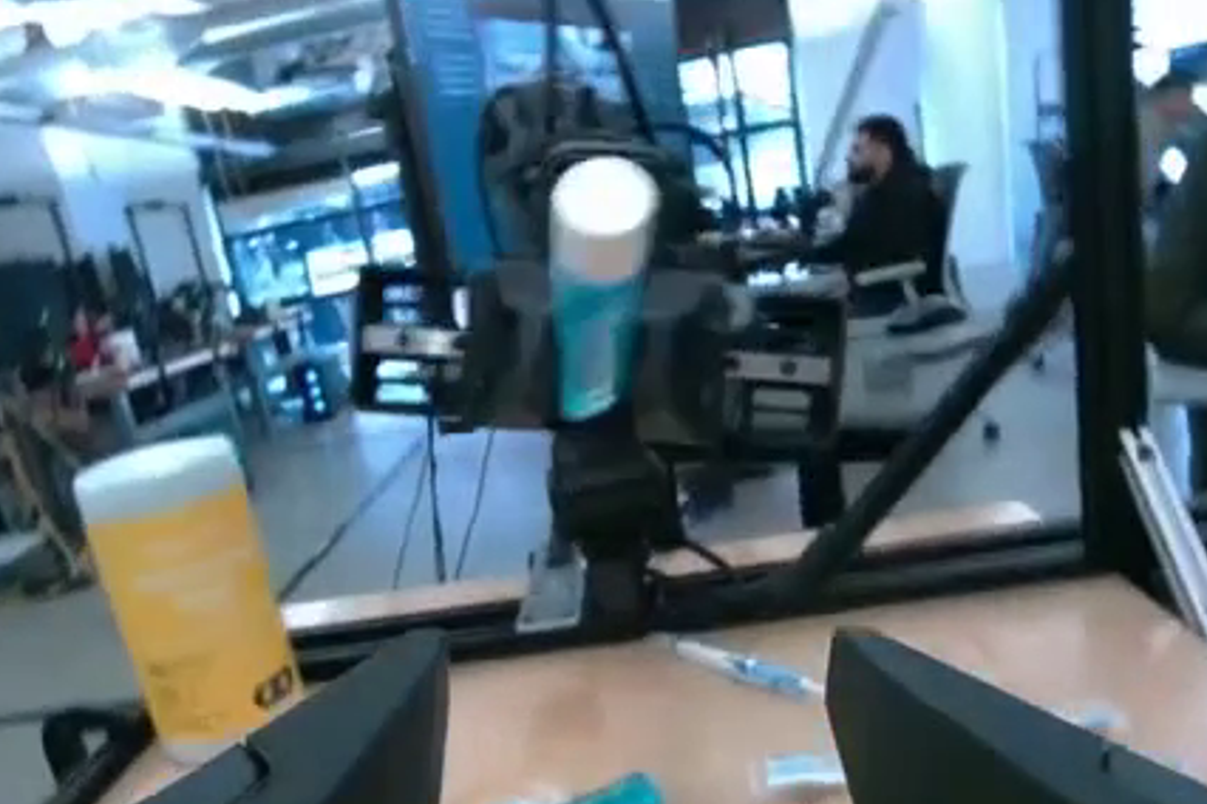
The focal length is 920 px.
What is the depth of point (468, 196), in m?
1.13
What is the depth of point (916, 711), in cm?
8.4
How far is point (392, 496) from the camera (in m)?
4.60
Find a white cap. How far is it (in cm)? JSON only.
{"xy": [607, 193], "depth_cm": 20.9}
